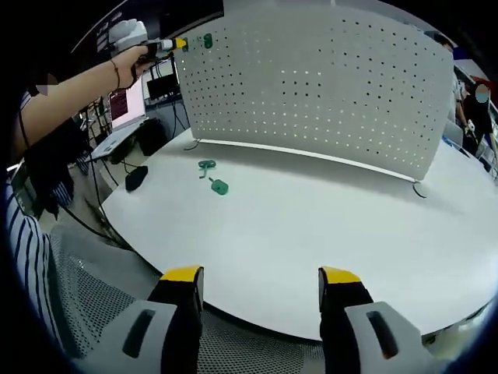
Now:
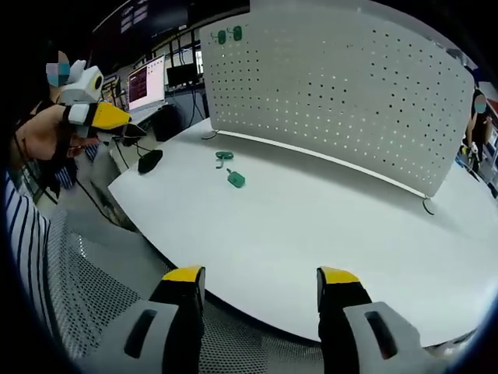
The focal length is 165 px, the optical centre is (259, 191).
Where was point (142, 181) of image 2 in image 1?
[131, 199]
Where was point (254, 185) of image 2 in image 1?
[238, 190]
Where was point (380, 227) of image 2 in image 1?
[370, 217]
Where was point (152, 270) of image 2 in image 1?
[148, 285]
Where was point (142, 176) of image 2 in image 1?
[131, 193]
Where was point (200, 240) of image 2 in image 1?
[189, 251]
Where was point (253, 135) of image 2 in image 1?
[234, 141]
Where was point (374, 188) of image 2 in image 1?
[360, 179]
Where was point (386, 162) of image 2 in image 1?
[370, 151]
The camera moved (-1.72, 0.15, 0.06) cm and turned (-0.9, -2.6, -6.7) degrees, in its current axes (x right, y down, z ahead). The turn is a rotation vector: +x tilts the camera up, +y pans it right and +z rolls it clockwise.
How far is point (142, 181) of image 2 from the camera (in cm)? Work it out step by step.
Match in image 1: (131, 199)
Lens distortion: too large to triangulate
Depth: about 35.5 cm
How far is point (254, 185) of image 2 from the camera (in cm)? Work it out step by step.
Match in image 1: (238, 190)
Lens distortion: small
With the camera's turn undone = (238, 190) rotated by (0.9, 2.6, 6.7) degrees = (246, 185)
Parallax in x = 246 - 254 = -8 px, too small to triangulate
Depth: about 32.5 cm
